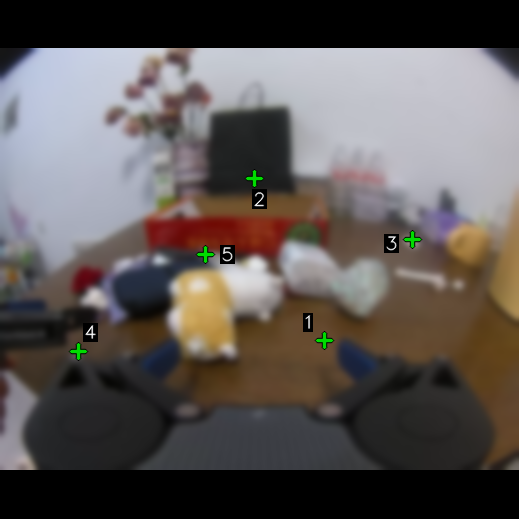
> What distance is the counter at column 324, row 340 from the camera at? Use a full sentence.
The depth of the counter at column 324, row 340 is 236mm.
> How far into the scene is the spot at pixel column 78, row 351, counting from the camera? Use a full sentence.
Seen from the camera, the spot at pixel column 78, row 351 lies at a depth of 212mm.
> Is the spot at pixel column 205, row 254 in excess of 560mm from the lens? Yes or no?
no
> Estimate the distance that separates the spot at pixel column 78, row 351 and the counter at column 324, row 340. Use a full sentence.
The direct distance between the spot at pixel column 78, row 351 and the counter at column 324, row 340 works out to 278mm.
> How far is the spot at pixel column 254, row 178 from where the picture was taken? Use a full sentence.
From the viewpoint of this photo, the spot at pixel column 254, row 178 is 691mm away.
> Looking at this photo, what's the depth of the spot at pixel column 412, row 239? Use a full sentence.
Seen from the camera, the spot at pixel column 412, row 239 lies at a depth of 490mm.
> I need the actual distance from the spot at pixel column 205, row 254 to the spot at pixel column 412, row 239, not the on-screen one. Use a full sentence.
The Euclidean distance from the spot at pixel column 205, row 254 to the spot at pixel column 412, row 239 measures 474mm.
